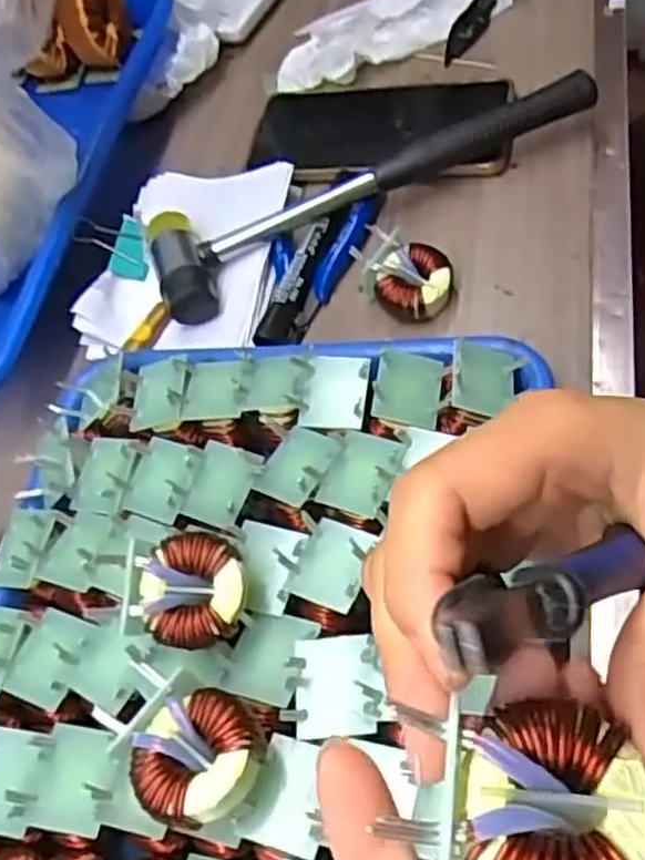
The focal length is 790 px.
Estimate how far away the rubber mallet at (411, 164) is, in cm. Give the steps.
Edges: (152, 258), (593, 105)
Physical size ~ 26.9 cm
Apparent size = sqrt((593 - 152)**2 + (258 - 105)**2) = 467 px
Distance = focal length * physical size / apparent size = 790 * 26.9 / 467 = 45.5 cm
